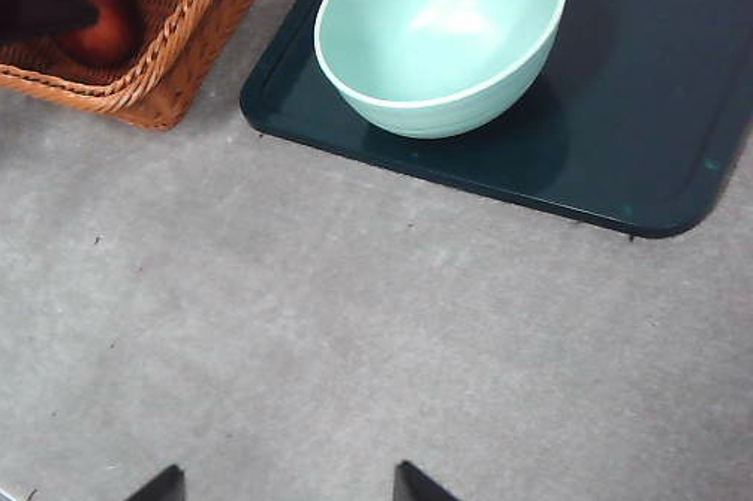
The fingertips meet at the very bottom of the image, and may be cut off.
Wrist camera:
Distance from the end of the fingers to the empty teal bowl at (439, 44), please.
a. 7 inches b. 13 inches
b
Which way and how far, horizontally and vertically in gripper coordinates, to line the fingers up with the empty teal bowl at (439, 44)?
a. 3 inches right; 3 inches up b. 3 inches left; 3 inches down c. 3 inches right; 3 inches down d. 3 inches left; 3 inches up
a
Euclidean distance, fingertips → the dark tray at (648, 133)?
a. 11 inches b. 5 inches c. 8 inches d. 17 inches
a
